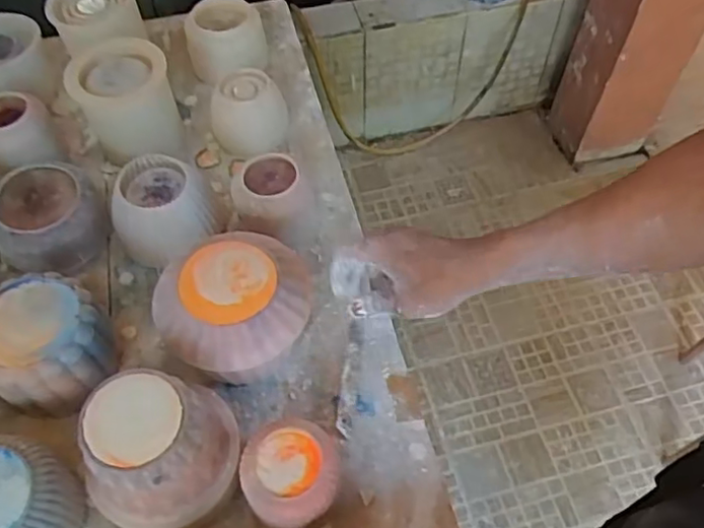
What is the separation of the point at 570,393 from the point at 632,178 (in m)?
1.01

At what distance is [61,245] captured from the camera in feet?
1.96

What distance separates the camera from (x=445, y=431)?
51.09 inches

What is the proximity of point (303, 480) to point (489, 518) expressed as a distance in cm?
87.0

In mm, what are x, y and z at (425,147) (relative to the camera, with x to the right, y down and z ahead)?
(194, -306, 1689)

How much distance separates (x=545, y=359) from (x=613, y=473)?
262 millimetres

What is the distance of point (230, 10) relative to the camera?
785mm

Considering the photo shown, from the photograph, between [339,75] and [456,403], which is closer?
[456,403]

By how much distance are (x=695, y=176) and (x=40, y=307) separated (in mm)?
493

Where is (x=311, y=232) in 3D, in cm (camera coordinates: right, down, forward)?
(-4.1, -3.3, 65.5)

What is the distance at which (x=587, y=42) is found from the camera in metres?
1.50

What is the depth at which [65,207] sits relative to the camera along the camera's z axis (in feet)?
2.00

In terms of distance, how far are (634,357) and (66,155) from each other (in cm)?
118.8

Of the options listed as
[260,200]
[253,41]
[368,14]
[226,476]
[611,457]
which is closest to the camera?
[226,476]

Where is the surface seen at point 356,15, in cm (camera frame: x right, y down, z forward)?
(1.0, -56.8, 146.9)

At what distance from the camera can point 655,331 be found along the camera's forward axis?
4.614 feet

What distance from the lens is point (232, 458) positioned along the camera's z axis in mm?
504

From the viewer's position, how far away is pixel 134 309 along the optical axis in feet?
2.04

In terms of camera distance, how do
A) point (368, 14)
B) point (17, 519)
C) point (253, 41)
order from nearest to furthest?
point (17, 519)
point (253, 41)
point (368, 14)

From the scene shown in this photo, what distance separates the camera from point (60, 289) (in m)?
0.53

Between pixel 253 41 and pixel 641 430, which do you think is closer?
pixel 253 41

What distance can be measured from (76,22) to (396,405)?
1.729ft
